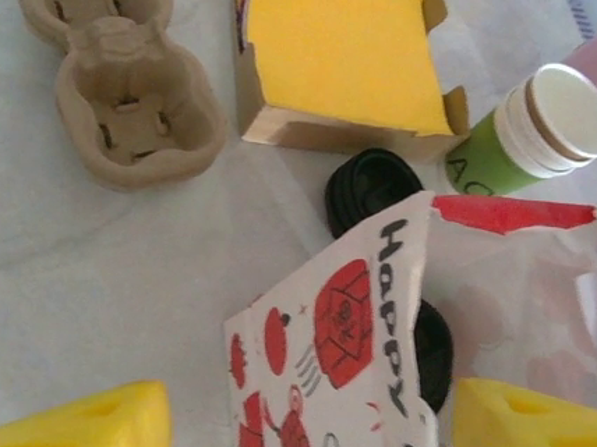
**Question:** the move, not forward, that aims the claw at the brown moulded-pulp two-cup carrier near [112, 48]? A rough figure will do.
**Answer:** 134 millimeters to the left / 3 millimeters up.

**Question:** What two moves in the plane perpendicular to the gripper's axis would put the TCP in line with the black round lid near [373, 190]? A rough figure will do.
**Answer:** 58 millimeters to the right / 125 millimeters down.

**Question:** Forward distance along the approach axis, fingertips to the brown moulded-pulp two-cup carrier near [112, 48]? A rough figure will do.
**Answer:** About 319 millimeters.

